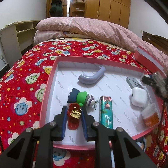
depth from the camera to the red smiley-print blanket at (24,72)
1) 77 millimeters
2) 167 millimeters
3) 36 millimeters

2

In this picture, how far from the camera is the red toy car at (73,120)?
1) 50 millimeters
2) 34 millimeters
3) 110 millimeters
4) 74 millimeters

3

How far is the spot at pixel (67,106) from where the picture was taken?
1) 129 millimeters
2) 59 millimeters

1

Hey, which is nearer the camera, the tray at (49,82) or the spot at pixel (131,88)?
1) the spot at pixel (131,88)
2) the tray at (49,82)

2

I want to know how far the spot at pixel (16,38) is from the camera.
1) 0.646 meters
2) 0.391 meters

1

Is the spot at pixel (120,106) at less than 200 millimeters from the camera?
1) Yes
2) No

1

